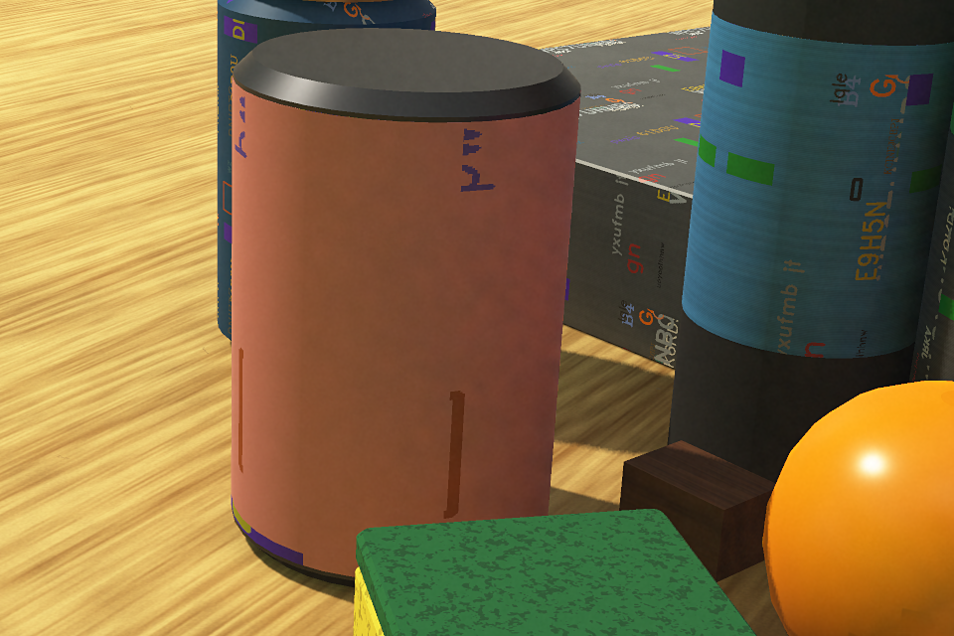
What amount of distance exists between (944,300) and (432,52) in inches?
5.08

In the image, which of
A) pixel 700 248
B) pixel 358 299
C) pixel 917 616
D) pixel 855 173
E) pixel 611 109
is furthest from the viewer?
pixel 611 109

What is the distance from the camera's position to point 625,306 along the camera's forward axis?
0.49 metres

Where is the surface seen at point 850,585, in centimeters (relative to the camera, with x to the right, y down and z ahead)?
(6.7, 4.8, 29.4)

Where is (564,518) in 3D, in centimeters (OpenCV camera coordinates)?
(1.6, 3.7, 30.4)

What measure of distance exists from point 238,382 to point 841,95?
149mm

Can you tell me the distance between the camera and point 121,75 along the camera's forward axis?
81.5 centimetres

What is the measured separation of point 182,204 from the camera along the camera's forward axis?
61.5 cm

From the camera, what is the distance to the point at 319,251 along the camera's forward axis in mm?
327

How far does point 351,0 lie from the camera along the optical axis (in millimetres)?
431

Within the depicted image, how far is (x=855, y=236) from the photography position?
1.244 feet

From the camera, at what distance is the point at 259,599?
0.35m

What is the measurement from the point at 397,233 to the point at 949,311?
0.13 metres

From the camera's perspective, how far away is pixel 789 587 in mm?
307

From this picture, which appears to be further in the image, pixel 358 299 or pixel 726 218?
pixel 726 218

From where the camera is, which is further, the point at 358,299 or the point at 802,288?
the point at 802,288

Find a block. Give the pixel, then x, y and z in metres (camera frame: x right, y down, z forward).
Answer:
(703, 503), at (0.050, 0.041, 0.364)

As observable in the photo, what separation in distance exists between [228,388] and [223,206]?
5.2cm
